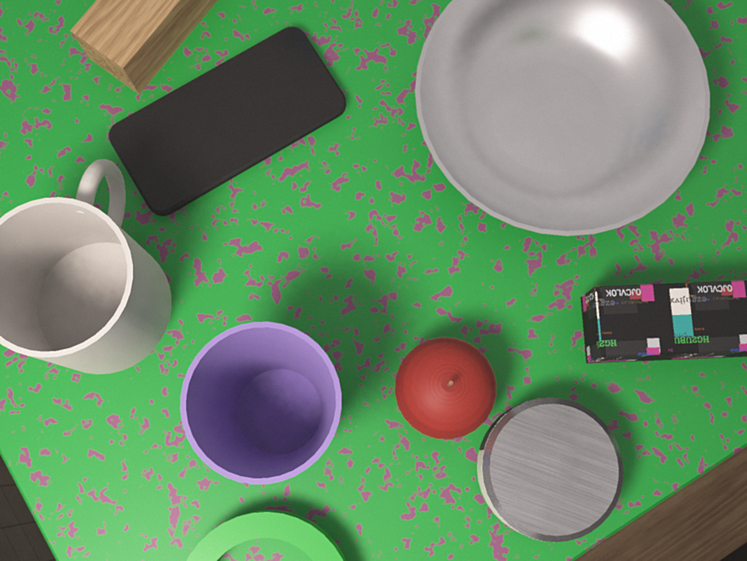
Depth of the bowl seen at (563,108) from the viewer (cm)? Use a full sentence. The camera depth at the bowl seen at (563,108) is 61.0 cm.
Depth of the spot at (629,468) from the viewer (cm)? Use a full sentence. The camera depth at the spot at (629,468) is 56.7 cm.
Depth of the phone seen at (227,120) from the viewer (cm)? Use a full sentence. The camera depth at the phone seen at (227,120) is 60.2 cm.
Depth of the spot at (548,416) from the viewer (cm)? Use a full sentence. The camera depth at the spot at (548,416) is 53.8 cm.
